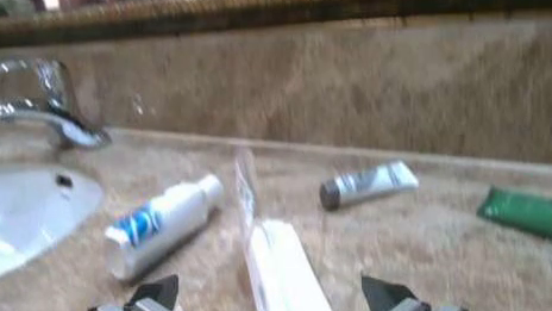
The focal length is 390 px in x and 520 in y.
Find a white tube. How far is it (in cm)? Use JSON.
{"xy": [150, 231], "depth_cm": 34.9}
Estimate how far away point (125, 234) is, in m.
0.336
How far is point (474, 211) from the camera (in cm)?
38.1
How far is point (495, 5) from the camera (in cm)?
42.2
